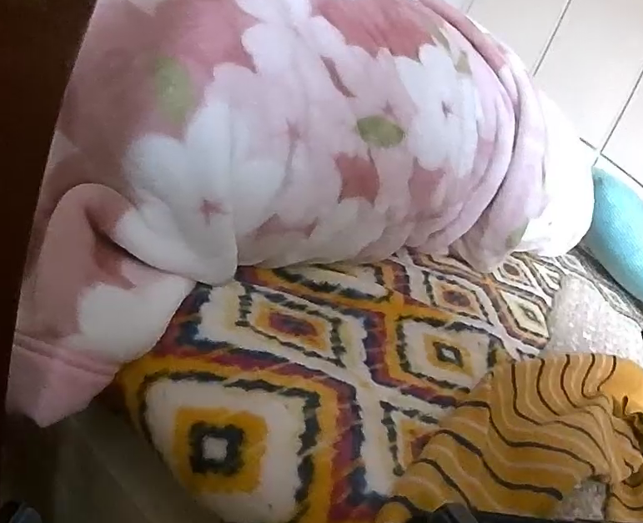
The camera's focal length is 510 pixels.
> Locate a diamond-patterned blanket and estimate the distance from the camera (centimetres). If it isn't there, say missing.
[324, 374], 30.5 centimeters
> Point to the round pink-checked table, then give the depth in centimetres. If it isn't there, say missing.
missing
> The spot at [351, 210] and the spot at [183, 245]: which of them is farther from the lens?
The spot at [351, 210] is further away.
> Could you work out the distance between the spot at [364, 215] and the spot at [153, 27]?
Approximately 19.9 centimeters.
